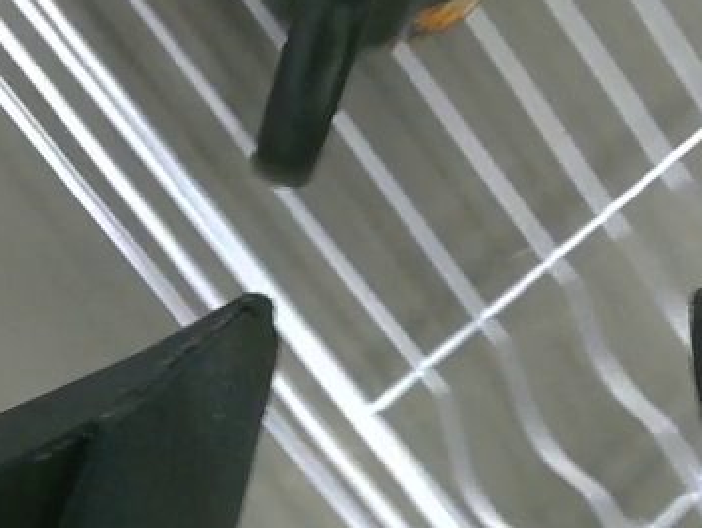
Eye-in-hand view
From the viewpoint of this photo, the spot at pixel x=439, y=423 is 29 centimetres away.
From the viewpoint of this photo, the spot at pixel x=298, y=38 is 17 centimetres away.
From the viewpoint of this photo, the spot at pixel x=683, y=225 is 30 centimetres away.
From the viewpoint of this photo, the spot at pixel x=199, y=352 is 12 centimetres away.
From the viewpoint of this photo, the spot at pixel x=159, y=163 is 27 centimetres away.
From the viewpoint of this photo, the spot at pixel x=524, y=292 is 29 centimetres away.
